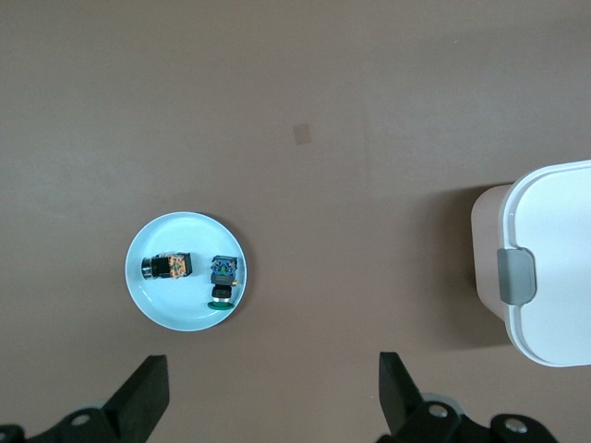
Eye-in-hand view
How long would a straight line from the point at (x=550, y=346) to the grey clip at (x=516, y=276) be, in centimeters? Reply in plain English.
In the real scene, the point at (x=550, y=346) and the grey clip at (x=516, y=276) are separated by 9.6 cm, point to point.
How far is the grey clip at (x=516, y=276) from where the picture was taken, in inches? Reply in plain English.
The estimated depth of the grey clip at (x=516, y=276) from the camera is 15.9 in.
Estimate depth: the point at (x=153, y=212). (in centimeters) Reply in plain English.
From where the picture was taken, the point at (x=153, y=212) is about 55.6 cm away.
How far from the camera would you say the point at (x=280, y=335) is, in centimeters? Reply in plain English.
Seen from the camera, the point at (x=280, y=335) lies at a depth of 57.1 cm.
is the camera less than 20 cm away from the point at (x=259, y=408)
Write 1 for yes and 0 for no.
0
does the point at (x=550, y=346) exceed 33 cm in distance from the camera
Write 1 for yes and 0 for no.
1
